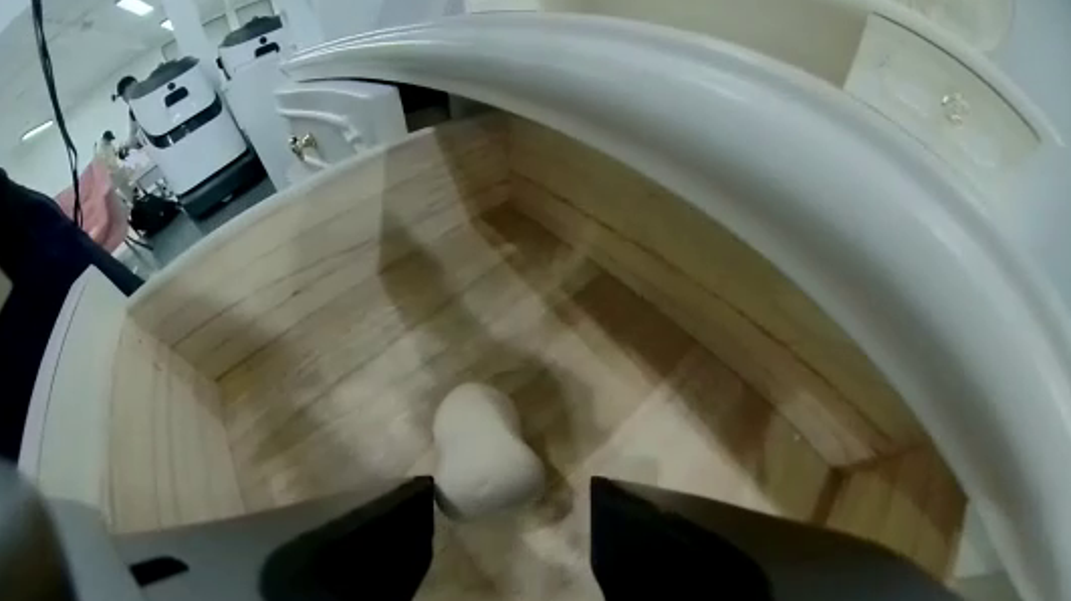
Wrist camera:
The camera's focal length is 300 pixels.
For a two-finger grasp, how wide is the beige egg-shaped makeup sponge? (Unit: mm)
~31 mm
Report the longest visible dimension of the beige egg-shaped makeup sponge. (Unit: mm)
~48 mm
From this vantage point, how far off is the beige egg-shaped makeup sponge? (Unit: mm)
~103 mm
